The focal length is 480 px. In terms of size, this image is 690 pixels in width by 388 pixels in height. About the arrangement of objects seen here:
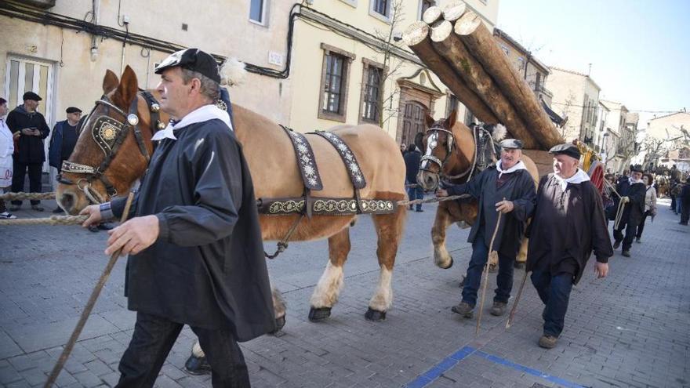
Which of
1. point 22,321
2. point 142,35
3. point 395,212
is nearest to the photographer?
point 22,321

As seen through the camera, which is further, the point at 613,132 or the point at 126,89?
the point at 613,132

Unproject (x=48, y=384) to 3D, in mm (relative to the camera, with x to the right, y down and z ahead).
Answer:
(-1197, 768, 1930)

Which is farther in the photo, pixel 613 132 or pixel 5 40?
pixel 613 132

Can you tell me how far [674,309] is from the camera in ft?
20.5

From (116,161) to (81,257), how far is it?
361 cm

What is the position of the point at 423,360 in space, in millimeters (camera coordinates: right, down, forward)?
(629, 1346, 3855)

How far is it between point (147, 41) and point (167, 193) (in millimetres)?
9992

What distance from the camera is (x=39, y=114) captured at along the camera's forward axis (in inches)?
339

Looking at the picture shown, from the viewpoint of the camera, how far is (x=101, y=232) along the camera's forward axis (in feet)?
24.1

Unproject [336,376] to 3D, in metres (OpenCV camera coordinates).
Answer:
(-0.06, 1.32, 3.46)

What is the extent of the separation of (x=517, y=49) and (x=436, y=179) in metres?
22.9

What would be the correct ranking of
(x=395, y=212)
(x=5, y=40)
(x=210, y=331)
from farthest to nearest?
(x=5, y=40), (x=395, y=212), (x=210, y=331)

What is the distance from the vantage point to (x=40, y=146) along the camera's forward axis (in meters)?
8.45

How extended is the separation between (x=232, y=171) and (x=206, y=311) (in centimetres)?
63

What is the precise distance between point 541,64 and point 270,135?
29.5 m

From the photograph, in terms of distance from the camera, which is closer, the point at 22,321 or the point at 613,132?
the point at 22,321

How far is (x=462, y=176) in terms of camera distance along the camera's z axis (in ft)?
19.7

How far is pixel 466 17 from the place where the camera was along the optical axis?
5301 mm

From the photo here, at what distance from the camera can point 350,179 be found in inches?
159

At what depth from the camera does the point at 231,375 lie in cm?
221

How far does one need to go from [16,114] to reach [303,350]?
757cm

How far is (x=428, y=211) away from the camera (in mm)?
14438
